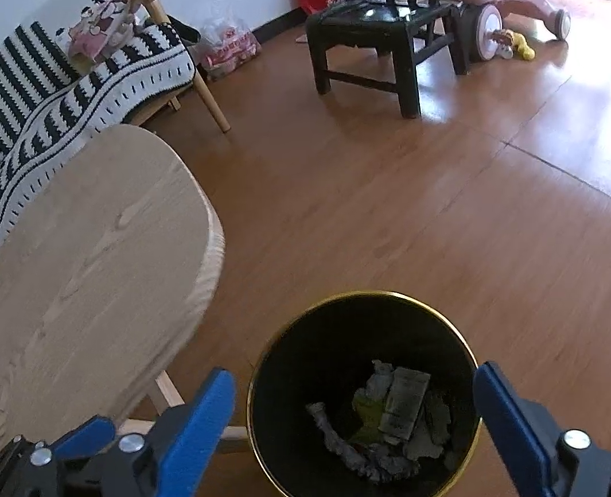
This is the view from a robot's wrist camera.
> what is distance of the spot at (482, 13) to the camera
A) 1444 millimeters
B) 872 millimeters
B)
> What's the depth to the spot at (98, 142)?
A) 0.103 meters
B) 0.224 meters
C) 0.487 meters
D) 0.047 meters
C)
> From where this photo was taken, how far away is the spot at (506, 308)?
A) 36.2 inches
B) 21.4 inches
B)
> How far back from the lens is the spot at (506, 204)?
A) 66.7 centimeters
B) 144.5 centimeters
A)
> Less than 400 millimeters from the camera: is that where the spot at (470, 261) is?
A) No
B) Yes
A)
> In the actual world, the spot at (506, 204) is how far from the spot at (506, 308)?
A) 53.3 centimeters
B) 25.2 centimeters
B)
